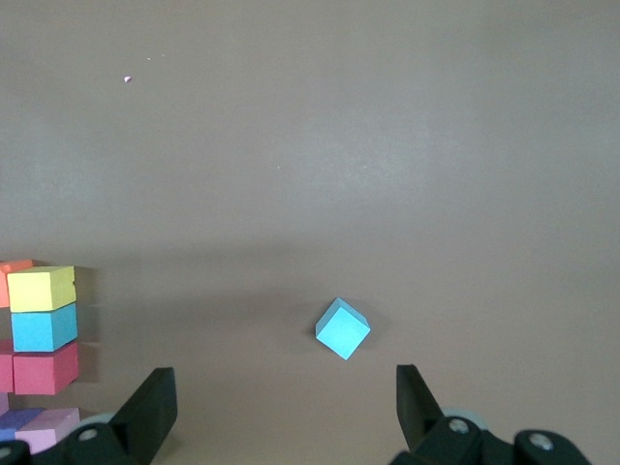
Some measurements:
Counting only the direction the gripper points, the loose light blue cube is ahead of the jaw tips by 15 inches.
